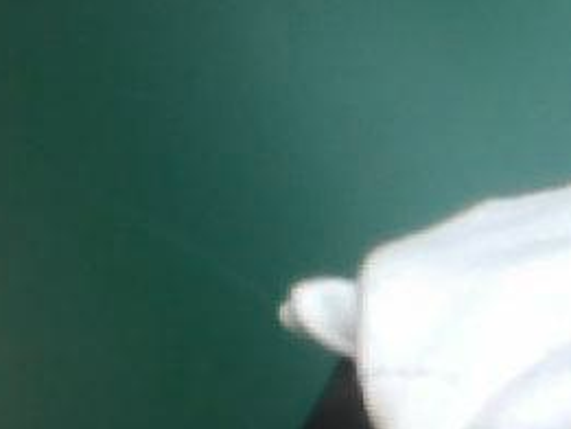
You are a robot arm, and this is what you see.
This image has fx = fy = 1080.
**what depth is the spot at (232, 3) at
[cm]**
Approximately 46.7 centimeters.

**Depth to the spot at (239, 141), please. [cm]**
44.3 centimeters or so.

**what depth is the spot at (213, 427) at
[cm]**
It's 40.5 centimeters away.

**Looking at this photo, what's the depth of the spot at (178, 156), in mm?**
448 millimeters.

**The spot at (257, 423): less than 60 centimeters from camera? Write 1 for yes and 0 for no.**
1

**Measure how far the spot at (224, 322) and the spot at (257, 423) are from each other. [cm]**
My estimate is 4.0 centimeters.

